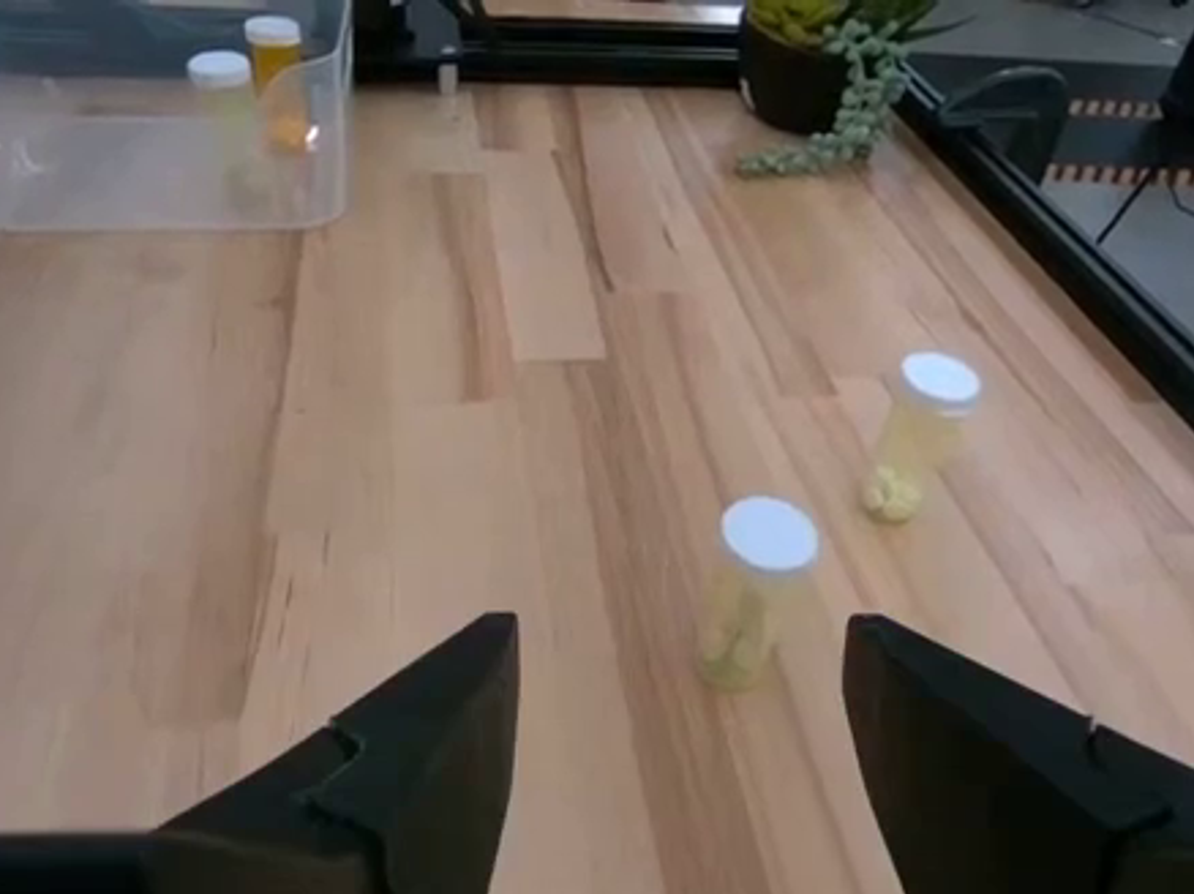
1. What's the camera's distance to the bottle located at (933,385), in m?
0.292m.
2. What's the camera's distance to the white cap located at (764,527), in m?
0.239m.
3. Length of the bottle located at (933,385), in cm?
6.7cm.
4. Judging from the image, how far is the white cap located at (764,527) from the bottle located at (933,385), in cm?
9.5cm.
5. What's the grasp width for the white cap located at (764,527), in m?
0.025m.
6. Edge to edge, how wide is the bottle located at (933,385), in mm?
25mm.
